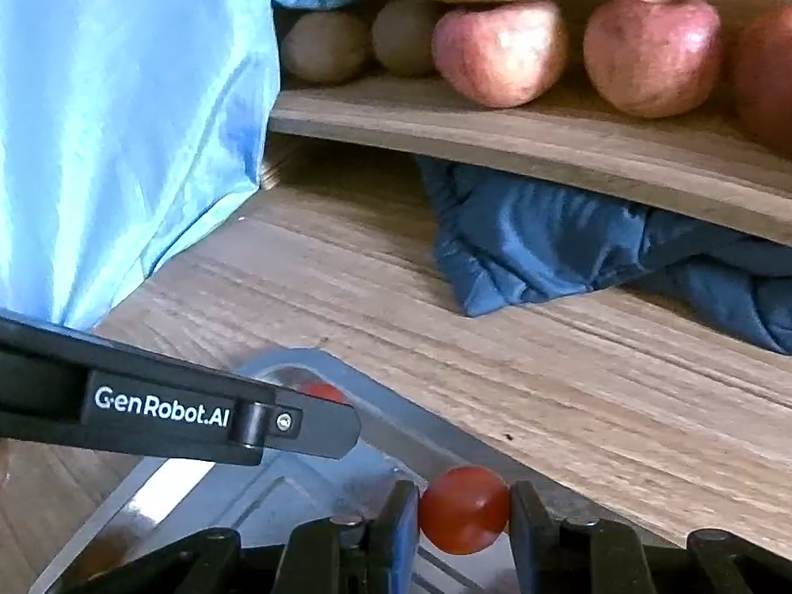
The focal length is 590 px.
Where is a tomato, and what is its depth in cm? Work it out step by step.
Location: (463, 510)
Edge pixels: (464, 466), (464, 554)
Apparent span = 554 - 466 = 88 px
Actual span ≈ 2.1 cm
Distance = focal length · actual span / apparent span = 590 · 2.1 / 88 = 14.1 cm
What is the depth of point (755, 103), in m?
0.206
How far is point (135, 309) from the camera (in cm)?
33.9
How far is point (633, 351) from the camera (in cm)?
25.0
